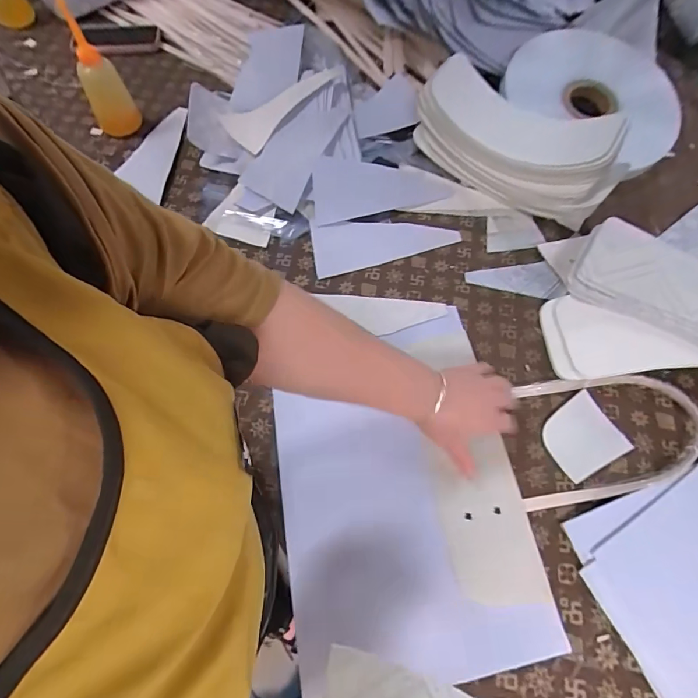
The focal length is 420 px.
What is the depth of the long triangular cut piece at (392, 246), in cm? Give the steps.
Edge pixels: (313, 252), (459, 232)
True span ≈ 23.1 cm
Apparent span = √((459 − 313)² + (252 − 232)²) = 147 px
Distance = focal length × true span ÷ apparent span = 420 × 23.1 ÷ 147 = 66.0 cm
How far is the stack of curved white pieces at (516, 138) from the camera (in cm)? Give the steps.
Edge pixels: (417, 104), (619, 181)
True span ≈ 35.0 cm
Apparent span = √((619 − 417)² + (181 − 104)²) = 216 px
Distance = focal length × true span ÷ apparent span = 420 × 35.0 ÷ 216 = 68.1 cm
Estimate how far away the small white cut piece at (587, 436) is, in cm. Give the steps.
Edge pixels: (558, 408), (606, 466)
True span ≈ 9.3 cm
Apparent span = √((606 − 558)² + (466 − 408)²) = 75 px
Distance = focal length × true span ÷ apparent span = 420 × 9.3 ÷ 75 = 52.1 cm
